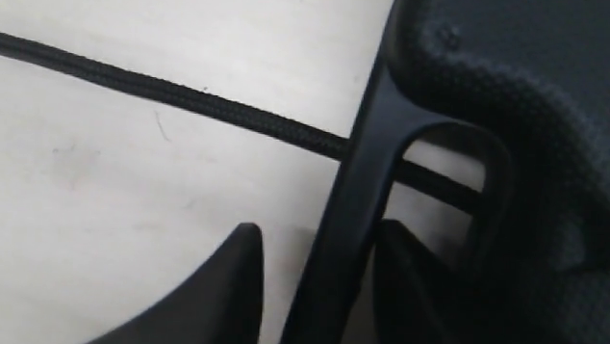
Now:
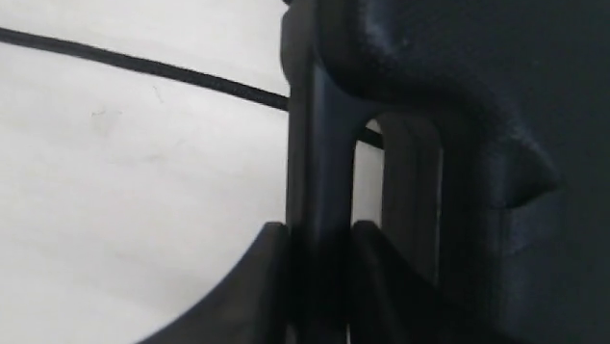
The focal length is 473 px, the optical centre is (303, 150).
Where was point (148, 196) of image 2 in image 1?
[132, 286]
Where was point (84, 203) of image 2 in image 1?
[32, 291]
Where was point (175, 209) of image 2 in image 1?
hidden
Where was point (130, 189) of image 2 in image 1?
[105, 274]
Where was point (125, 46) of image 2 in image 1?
[114, 52]
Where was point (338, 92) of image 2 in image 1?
moved
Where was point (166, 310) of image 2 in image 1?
out of view
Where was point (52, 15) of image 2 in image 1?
out of view
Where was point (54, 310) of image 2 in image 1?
out of view
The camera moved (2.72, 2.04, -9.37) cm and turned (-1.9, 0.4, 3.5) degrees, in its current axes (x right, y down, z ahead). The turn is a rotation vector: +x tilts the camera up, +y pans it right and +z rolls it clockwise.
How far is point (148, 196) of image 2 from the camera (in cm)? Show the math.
Same point in image 1: (132, 286)
Lens distortion: small
Corrected for the turn = (132, 286) rotated by (1.9, -0.4, -3.5) degrees = (138, 280)
Disparity in y = 280 − 196 = 84 px
Pixels from centre = 280 − 150 = 130 px
Depth = (focal length × move down − pixels from centre × move ahead) / disparity = (473 × 2.04 − 130 × (-9.37)) / 84 = (964.92 − (-1218.1)) / 84 = 2183.02 / 84 = 26.0 cm
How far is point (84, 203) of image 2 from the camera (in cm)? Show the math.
Same point in image 1: (32, 291)
Lens distortion: small
Corrected for the turn = (32, 291) rotated by (1.9, -0.4, -3.5) degrees = (39, 291)
Disparity in y = 291 − 203 = 88 px
Pixels from centre = 291 − 150 = 141 px
Depth = (focal length × move down − pixels from centre × move ahead) / disparity = (473 × 2.04 − 141 × (-9.37)) / 88 = (964.92 − (-1321.17)) / 88 = 2286.09 / 88 = 26.0 cm
